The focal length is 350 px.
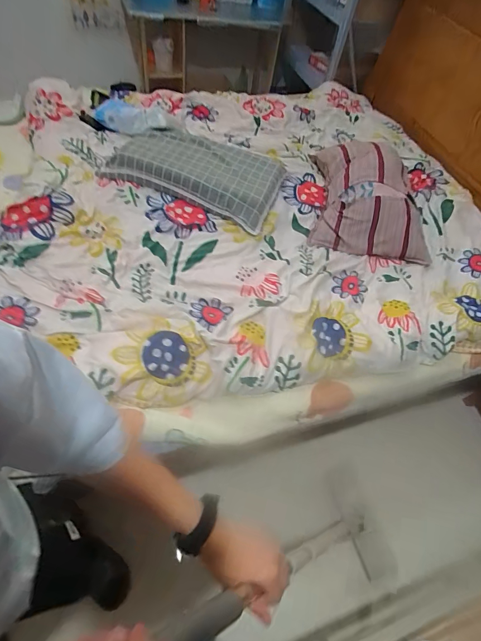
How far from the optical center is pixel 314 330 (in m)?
1.063

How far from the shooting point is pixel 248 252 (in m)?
1.226

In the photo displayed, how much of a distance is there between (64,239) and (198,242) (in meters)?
0.428

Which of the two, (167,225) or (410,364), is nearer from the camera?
(410,364)

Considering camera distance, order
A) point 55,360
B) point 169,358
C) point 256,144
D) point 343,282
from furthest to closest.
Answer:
point 256,144, point 343,282, point 169,358, point 55,360

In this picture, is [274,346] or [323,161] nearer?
[274,346]

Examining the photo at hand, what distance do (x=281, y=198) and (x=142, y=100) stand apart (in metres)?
1.021

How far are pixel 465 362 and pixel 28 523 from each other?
1230mm

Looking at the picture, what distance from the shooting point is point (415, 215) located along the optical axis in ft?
4.067

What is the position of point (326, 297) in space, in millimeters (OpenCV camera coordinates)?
(281, -76, 1149)

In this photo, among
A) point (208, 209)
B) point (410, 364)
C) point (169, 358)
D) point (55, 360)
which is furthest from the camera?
point (208, 209)

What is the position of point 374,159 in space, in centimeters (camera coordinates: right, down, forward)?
(49.7, -59.9, 130.3)

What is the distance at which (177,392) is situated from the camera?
2.931ft

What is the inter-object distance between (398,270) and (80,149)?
136.2 centimetres

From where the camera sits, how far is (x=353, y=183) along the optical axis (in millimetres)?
1289

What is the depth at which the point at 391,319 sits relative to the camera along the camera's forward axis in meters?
1.124

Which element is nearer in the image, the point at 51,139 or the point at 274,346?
the point at 274,346

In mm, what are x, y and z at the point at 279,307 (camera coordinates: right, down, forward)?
(118, -38, 1067)

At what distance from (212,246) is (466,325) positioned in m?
0.868

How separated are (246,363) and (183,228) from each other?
0.594 metres

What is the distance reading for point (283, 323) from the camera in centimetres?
104.1

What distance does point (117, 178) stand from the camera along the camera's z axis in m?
1.377

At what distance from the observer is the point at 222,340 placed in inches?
37.74
